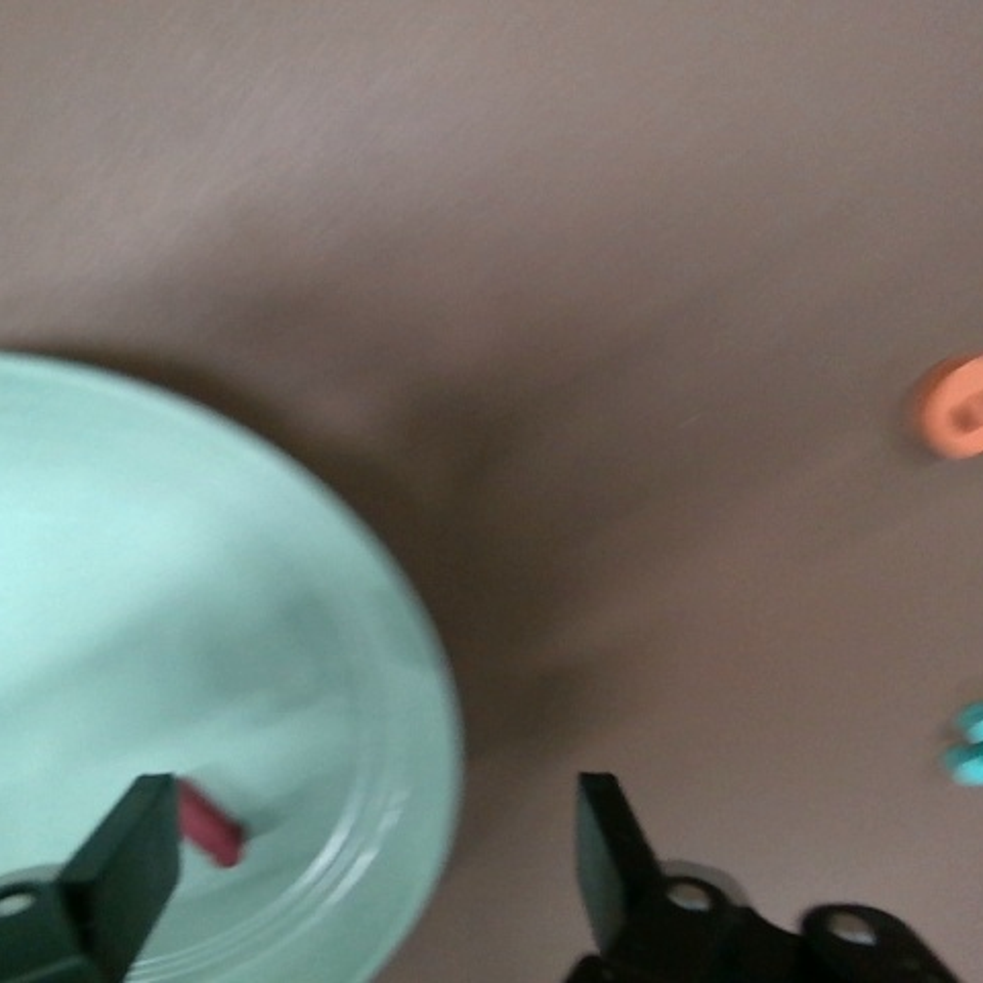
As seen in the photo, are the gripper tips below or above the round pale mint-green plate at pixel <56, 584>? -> Below.
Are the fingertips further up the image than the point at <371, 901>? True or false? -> True.
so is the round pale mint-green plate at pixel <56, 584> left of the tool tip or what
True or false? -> True.
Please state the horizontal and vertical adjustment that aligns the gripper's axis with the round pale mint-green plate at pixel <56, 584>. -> 7.6cm to the left and 4.1cm up.
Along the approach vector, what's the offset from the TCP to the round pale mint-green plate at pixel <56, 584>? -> 2.3cm.
